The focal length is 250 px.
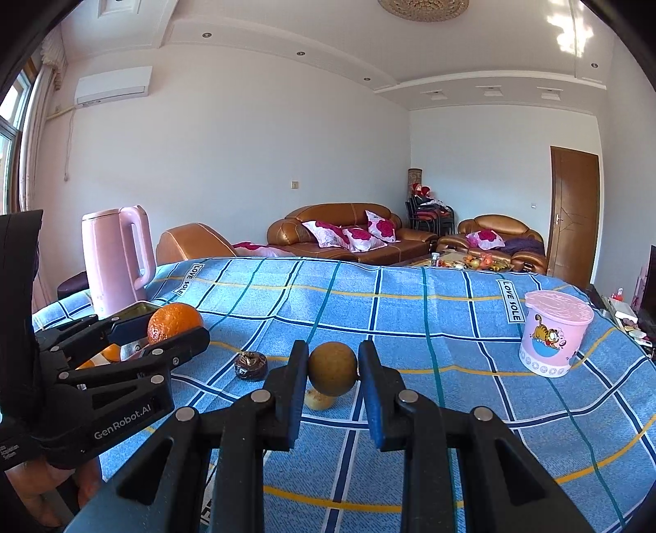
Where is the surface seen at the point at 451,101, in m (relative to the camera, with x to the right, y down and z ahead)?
(2.040, -3.069, 3.090)

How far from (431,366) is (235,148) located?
2676 mm

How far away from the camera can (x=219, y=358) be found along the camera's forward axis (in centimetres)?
28.1

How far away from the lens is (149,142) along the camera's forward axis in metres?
1.59

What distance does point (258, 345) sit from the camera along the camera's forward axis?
1.021 feet

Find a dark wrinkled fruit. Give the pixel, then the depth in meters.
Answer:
(250, 365), 0.250 meters

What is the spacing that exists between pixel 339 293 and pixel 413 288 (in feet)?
0.40

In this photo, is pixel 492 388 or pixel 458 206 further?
pixel 458 206

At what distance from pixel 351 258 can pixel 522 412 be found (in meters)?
2.16

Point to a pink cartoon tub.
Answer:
[556, 338]

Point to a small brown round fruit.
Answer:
[332,368]

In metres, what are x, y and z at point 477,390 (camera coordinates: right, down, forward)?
(0.152, 0.111, 0.211)

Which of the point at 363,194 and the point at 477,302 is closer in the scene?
the point at 477,302

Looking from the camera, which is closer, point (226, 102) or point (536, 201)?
point (226, 102)

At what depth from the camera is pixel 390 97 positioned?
3.35 meters

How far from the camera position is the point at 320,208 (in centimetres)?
286.7

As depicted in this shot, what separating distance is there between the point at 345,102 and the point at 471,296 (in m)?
3.65

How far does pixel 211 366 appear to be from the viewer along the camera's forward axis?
26.5 centimetres

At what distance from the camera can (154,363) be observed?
0.10 metres

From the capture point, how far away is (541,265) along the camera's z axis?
2.24 m
